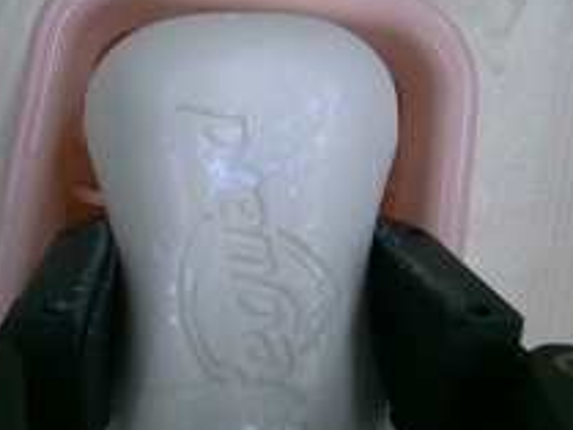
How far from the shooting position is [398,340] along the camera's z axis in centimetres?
8.2

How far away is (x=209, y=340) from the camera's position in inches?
2.79

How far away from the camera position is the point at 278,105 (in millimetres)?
77

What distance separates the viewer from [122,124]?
0.077 meters

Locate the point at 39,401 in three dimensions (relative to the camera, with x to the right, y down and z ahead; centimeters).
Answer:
(-2.9, 2.2, 6.6)

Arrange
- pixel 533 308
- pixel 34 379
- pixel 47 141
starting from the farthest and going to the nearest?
pixel 533 308
pixel 47 141
pixel 34 379

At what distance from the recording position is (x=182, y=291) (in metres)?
0.072

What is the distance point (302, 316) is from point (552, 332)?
9.6 centimetres

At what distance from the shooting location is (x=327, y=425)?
0.237 ft

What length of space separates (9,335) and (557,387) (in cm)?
6.0

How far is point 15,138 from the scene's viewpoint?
0.350ft

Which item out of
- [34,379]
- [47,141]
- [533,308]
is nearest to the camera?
[34,379]

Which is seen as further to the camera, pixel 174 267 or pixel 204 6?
pixel 204 6

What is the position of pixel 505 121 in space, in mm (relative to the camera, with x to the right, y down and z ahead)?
(51, -22, 152)

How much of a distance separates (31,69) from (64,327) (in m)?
0.064

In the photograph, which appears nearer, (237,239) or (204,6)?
(237,239)

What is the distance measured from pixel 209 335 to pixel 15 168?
0.059 meters

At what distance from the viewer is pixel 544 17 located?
0.156 m

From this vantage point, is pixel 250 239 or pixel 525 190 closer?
pixel 250 239

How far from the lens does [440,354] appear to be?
73 mm

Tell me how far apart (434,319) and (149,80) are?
46mm

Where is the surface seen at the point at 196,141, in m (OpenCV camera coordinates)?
(-0.012, -0.009, 0.074)
